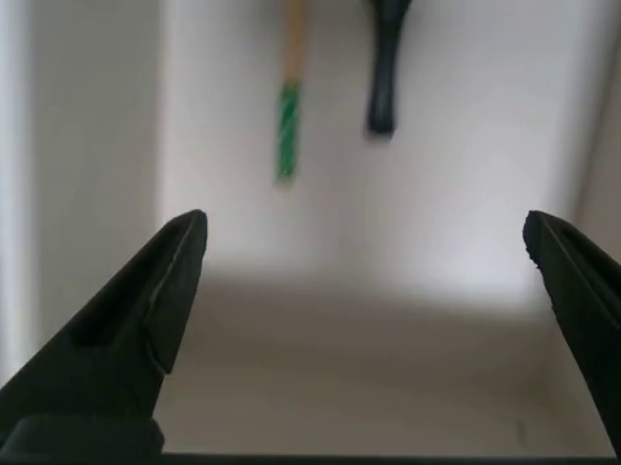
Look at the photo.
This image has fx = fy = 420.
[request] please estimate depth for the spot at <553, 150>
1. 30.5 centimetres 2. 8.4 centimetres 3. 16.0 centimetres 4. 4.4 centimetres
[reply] 1
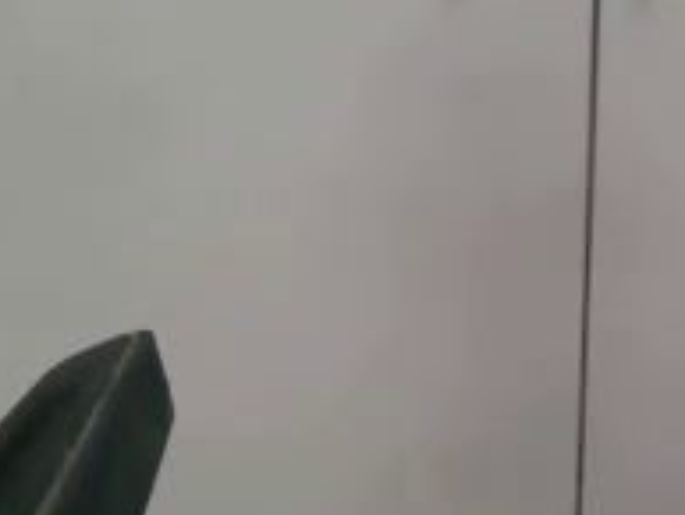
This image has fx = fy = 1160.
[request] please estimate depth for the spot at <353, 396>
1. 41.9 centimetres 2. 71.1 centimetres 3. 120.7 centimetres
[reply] 2
